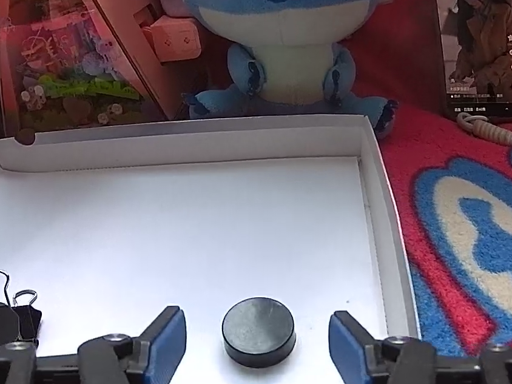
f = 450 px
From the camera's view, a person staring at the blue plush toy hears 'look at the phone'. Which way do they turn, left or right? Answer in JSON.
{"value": "right"}
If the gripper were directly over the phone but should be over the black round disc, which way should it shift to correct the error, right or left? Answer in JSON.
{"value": "left"}
